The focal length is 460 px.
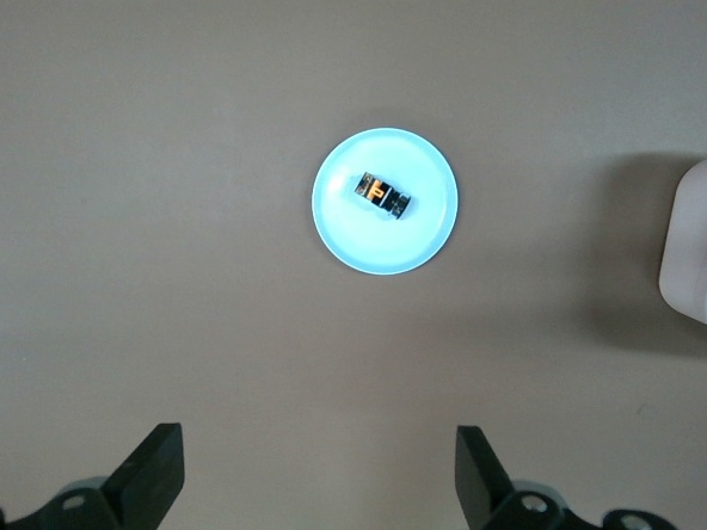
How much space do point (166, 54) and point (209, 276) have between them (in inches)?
11.71

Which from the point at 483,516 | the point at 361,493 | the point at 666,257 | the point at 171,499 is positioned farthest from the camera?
the point at 361,493

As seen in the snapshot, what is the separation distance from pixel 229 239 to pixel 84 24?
0.339m

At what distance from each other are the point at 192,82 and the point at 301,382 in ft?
1.412

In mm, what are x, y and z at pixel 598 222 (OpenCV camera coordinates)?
(316, -55, 598)

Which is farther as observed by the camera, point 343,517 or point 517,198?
point 343,517

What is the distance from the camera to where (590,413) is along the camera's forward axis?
629mm

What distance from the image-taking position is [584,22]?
572 mm

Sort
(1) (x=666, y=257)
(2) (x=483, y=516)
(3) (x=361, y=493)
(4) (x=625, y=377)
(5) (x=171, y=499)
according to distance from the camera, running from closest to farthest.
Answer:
(2) (x=483, y=516) < (5) (x=171, y=499) < (1) (x=666, y=257) < (4) (x=625, y=377) < (3) (x=361, y=493)

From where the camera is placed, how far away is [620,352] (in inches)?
24.27

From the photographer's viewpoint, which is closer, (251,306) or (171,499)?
(171,499)

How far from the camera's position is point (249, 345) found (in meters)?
0.647

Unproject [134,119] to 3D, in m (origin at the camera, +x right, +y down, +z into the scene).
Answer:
(-0.295, -0.195, 0.619)

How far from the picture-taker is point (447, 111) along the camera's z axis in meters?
0.594

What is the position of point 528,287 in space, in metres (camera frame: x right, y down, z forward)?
(0.231, 0.029, 0.614)

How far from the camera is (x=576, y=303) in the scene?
61.3 centimetres

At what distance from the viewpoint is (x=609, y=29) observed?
22.47 inches

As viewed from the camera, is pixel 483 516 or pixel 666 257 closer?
pixel 483 516

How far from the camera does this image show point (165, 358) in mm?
658

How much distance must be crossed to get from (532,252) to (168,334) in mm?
512

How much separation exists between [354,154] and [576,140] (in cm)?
28.1

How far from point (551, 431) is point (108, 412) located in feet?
2.099

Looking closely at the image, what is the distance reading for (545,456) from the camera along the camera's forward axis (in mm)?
640
